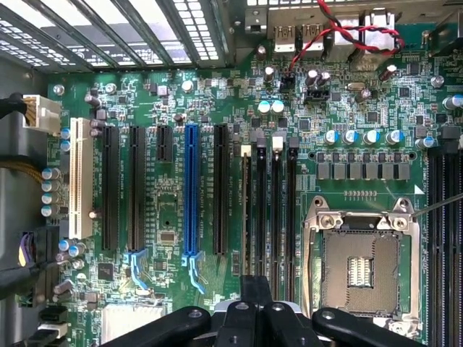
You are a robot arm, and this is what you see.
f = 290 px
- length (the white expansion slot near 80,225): 8.5 centimetres
